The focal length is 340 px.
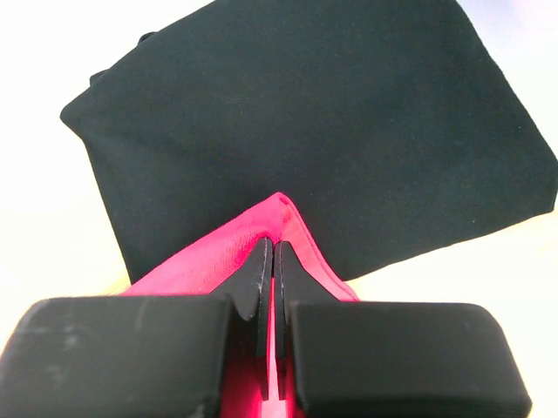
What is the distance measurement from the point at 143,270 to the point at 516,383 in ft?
0.798

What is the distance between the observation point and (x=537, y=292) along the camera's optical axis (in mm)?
241

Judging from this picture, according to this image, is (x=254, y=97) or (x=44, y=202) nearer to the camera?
(x=254, y=97)

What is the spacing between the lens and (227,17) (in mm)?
234

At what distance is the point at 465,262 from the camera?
0.248 metres

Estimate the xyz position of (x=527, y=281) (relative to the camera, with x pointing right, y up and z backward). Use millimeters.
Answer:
(177, -52, -242)

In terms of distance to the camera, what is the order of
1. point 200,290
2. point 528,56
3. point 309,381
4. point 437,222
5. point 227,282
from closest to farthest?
point 309,381 < point 227,282 < point 200,290 < point 437,222 < point 528,56

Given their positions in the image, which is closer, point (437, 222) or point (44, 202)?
point (437, 222)

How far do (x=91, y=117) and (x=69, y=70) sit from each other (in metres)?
0.067

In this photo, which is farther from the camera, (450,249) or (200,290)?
(450,249)

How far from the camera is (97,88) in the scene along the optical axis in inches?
10.18

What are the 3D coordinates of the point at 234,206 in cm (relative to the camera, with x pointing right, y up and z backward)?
(-3.0, 0.1, -22.5)

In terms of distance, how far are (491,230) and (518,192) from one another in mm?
25

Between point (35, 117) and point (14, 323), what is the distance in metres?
0.180

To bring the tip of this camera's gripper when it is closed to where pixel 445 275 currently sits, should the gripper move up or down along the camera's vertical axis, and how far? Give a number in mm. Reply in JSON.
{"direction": "down", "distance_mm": 31}

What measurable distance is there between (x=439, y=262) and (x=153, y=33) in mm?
280

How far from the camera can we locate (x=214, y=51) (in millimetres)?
235

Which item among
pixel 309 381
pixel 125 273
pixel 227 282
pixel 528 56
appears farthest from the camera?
pixel 125 273

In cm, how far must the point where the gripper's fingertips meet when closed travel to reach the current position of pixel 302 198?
6.7

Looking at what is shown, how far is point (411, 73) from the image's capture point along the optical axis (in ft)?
0.647

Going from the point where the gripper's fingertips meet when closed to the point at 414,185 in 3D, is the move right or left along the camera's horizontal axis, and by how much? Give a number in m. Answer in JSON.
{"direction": "right", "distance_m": 0.078}

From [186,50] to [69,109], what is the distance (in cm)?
10.8

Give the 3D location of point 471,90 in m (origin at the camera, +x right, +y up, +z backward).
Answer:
(0.105, 0.065, -0.186)

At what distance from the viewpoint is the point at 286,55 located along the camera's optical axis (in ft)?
0.725

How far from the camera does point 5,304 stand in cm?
29.1

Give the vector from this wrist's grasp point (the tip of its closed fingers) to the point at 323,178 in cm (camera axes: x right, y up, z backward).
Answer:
(2.9, 3.6, -5.8)

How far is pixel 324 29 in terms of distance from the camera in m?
0.215
